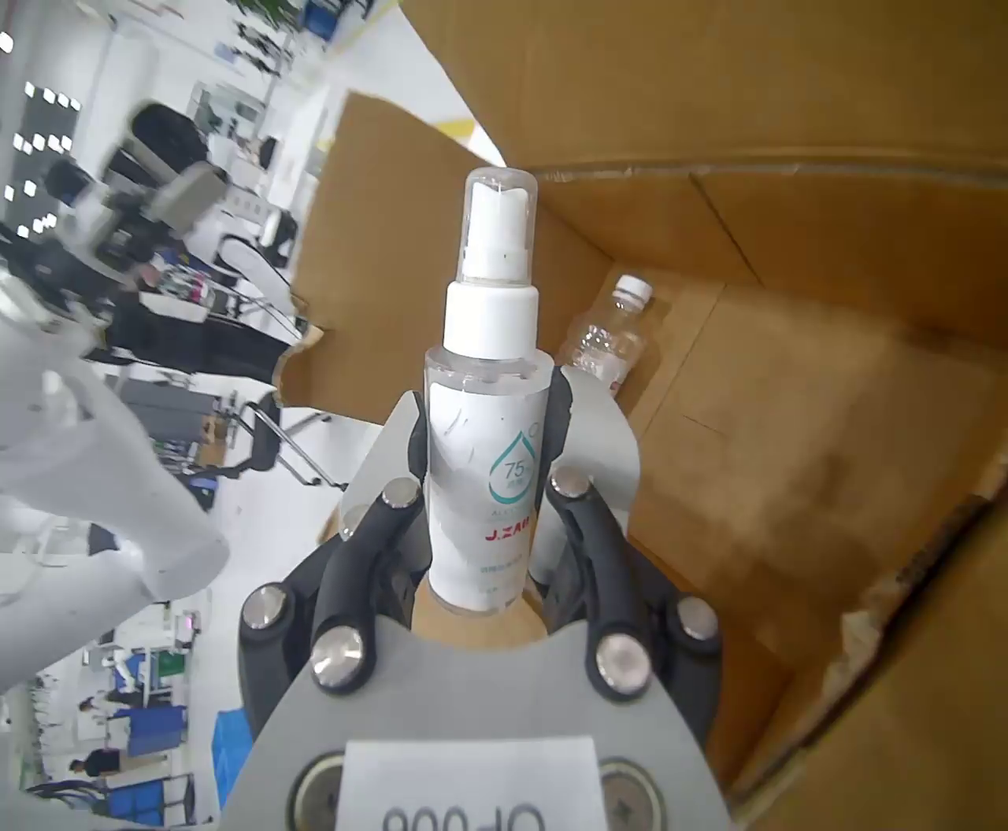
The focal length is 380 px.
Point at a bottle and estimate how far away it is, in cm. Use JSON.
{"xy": [488, 379], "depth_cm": 10.5}
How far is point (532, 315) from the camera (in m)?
0.108
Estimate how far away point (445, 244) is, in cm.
28.3
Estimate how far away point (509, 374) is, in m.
0.107
